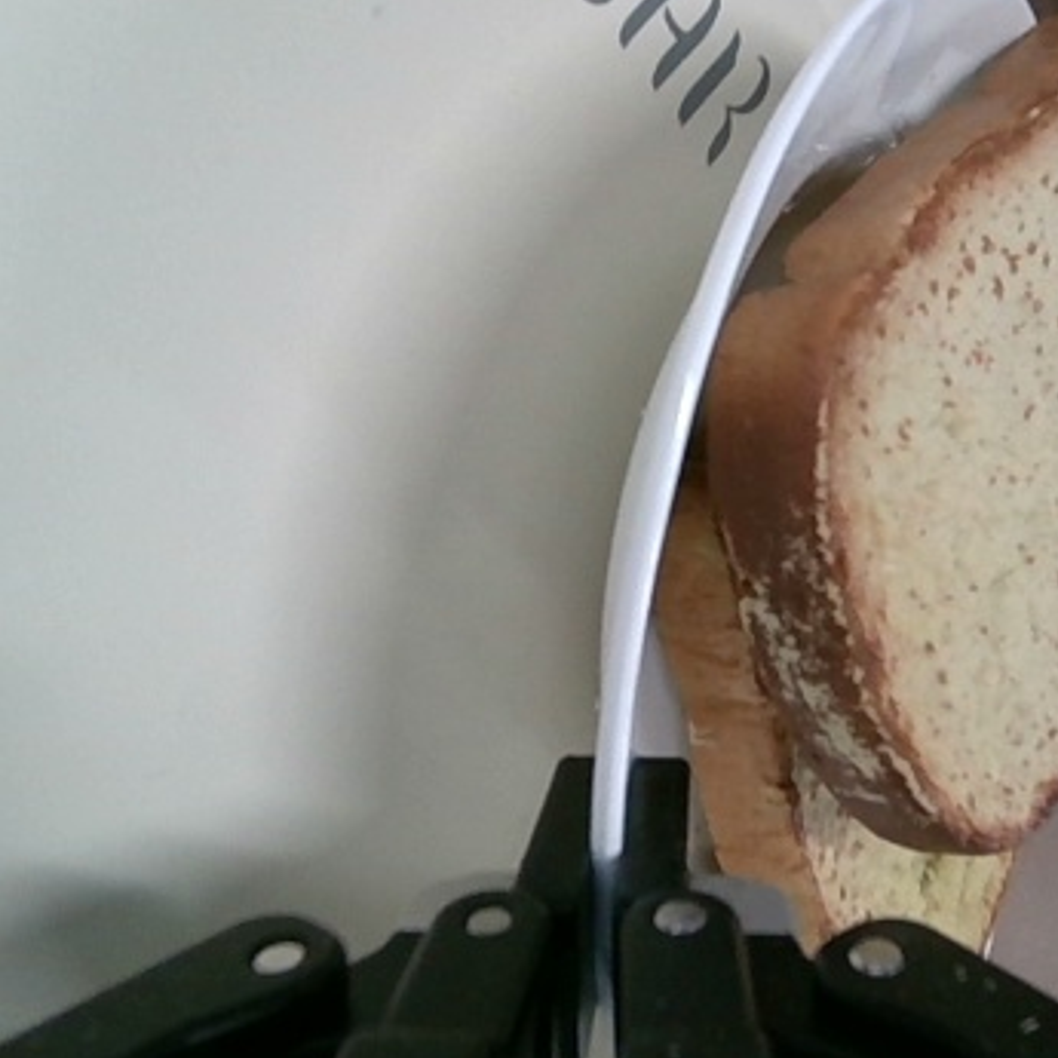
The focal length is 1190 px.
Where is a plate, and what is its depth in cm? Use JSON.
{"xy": [943, 10], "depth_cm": 19.4}
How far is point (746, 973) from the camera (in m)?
0.11
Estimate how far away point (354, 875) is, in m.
0.17
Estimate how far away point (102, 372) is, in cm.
13.4
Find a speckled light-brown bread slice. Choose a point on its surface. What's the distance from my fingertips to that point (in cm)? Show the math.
Where the fingertips would meet: pixel (616, 828), depth ≈ 16.4 cm
Speckled light-brown bread slice: pixel (970, 464), depth ≈ 17.8 cm
Forward = object depth − fingertip depth = 17.8 − 16.4 = 1.4 cm
Right of the fingertips ≈ 5.2 cm
Down from the fingertips ≈ -4.9 cm
Distance = √(forward² + right² + down²) = √(1.4² + 5.2² + (-4.9)²) = 7.3 cm
